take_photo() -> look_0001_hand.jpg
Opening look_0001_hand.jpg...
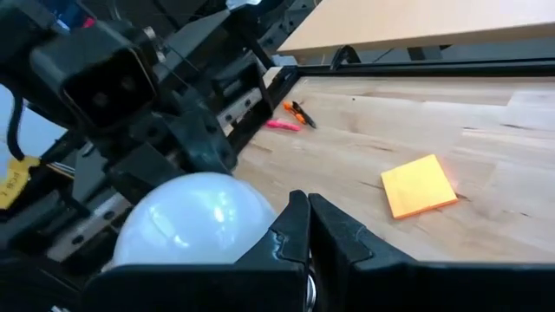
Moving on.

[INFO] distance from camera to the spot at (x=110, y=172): 153 mm
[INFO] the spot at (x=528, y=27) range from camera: 455 mm
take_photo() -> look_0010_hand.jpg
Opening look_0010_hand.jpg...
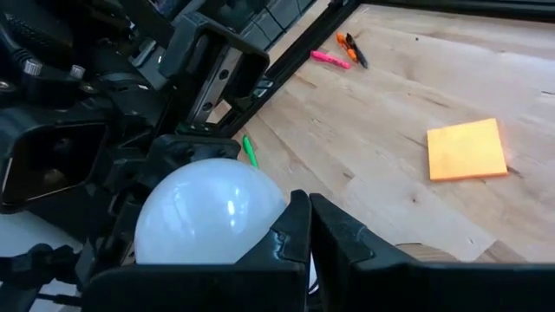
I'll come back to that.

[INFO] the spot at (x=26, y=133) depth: 126 mm
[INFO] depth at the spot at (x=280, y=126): 589 mm
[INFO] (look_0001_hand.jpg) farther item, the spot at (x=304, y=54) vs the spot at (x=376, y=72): The spot at (x=304, y=54)
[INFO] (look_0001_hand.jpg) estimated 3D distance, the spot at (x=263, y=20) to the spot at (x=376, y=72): 3247 mm
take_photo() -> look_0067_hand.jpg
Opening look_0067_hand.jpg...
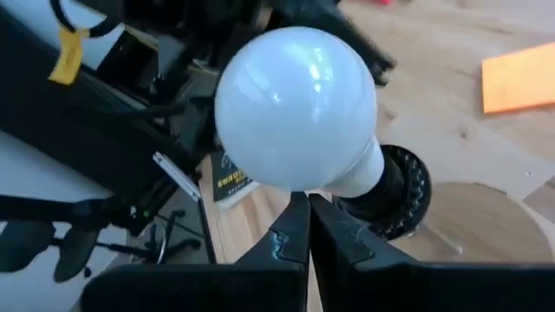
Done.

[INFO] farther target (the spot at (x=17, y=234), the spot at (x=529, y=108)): The spot at (x=17, y=234)
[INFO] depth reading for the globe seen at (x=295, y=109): 86 mm
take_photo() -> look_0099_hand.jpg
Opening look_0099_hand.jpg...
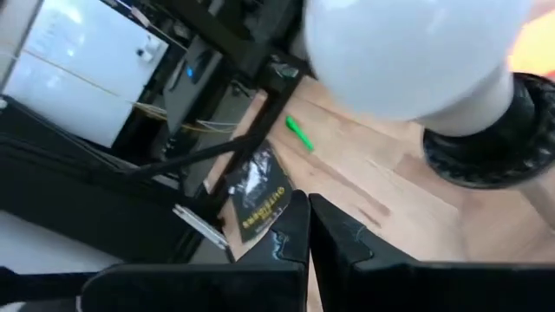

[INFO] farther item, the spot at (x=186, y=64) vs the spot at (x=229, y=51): The spot at (x=186, y=64)
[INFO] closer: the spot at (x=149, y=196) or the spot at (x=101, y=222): The spot at (x=149, y=196)
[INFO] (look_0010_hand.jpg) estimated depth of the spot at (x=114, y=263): 180 mm
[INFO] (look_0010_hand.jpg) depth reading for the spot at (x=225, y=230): 103 mm
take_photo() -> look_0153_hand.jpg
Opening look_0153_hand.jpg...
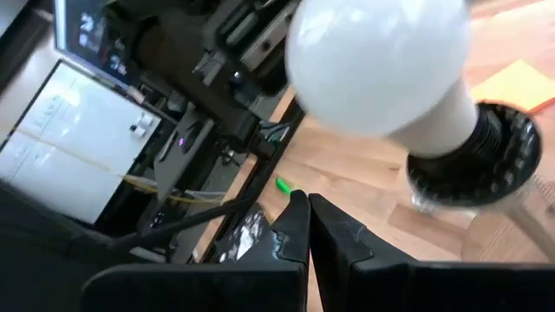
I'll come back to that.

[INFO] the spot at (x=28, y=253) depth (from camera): 636 mm
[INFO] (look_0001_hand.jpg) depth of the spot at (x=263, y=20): 3406 mm
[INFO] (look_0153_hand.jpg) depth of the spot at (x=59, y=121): 2415 mm
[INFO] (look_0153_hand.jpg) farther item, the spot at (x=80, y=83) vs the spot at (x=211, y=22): The spot at (x=80, y=83)
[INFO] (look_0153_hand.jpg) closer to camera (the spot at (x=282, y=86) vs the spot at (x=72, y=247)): The spot at (x=282, y=86)
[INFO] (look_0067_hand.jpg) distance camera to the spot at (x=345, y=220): 80 mm
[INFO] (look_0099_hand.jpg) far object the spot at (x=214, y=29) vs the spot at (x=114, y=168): The spot at (x=114, y=168)
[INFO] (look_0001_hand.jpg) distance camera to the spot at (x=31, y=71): 183 mm
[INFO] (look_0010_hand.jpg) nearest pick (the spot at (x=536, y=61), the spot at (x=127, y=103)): The spot at (x=127, y=103)
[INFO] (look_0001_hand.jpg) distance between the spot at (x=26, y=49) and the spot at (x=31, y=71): 13 mm
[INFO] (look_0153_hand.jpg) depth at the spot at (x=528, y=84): 317 mm
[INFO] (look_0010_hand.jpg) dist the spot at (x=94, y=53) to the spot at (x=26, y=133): 89 mm
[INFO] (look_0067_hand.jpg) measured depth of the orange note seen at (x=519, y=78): 310 mm
